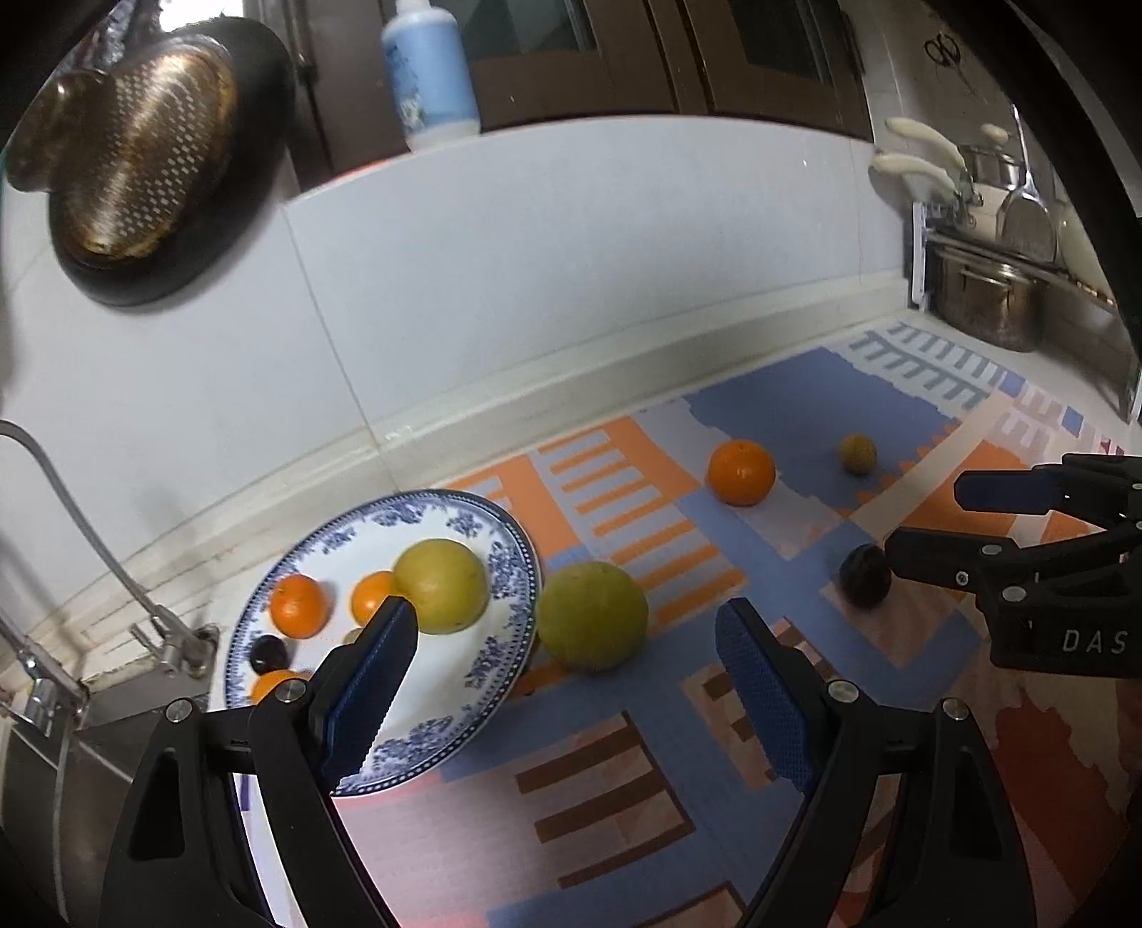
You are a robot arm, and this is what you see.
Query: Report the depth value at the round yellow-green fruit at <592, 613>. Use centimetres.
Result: 17.0 centimetres
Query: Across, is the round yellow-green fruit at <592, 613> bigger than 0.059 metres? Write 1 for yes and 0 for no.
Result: 0
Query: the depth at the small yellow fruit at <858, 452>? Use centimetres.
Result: 23.3 centimetres
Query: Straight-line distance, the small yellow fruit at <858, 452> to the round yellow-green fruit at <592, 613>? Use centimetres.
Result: 19.9 centimetres
